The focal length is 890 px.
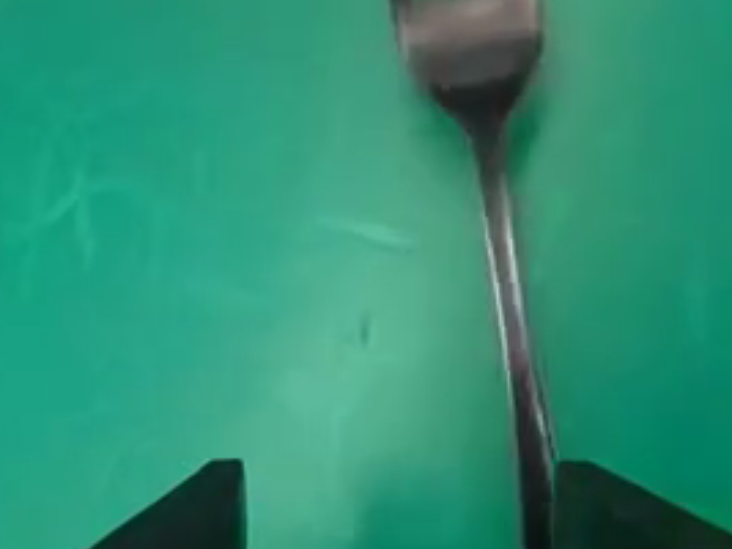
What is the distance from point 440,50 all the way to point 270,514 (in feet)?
0.284

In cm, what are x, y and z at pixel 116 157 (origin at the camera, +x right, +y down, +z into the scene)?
(-5.0, -2.3, 17.7)

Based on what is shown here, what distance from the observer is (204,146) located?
0.572 feet

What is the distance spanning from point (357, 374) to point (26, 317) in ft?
0.222

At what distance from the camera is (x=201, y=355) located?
165 mm

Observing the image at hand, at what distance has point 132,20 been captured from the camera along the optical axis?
0.601 feet

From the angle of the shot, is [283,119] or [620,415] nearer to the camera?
[620,415]

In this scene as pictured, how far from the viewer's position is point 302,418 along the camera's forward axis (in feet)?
0.523

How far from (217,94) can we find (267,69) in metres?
0.011

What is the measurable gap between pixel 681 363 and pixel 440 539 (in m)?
0.050

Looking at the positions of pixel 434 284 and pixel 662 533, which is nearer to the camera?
pixel 662 533

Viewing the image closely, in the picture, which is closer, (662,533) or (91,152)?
(662,533)

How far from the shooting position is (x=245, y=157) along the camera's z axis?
172 millimetres

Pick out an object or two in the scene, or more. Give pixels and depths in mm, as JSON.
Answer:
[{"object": "dark fork", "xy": [497, 201], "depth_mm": 161}]

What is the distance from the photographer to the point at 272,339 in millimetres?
163

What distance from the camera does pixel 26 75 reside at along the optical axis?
7.26 inches

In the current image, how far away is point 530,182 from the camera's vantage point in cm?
16.3

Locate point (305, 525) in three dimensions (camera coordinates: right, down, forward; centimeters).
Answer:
(-1.1, 4.5, 15.5)
